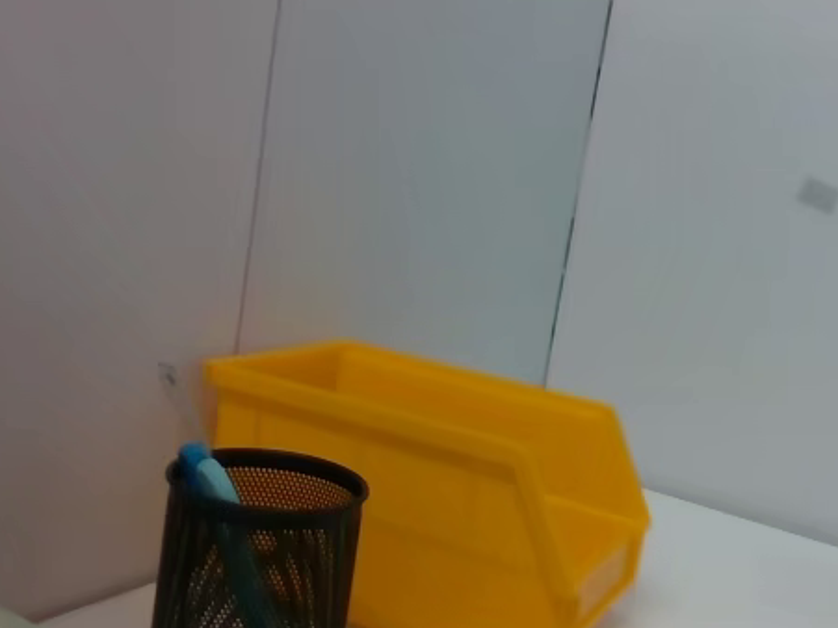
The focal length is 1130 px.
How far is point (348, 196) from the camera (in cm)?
68.4
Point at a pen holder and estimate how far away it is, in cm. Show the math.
Location: (257, 573)
Edge pixels: (156, 595), (346, 615)
Size in the image = √((346 − 156)² + (615 − 595)²) = 191 px
Actual size ≈ 7.5 cm
Distance = focal length × actual size ÷ size in the image = 1130 × 7.5 ÷ 191 = 44.4 cm
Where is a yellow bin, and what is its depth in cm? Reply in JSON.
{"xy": [504, 513], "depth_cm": 53.4}
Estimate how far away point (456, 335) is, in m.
0.842
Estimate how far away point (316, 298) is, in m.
0.679
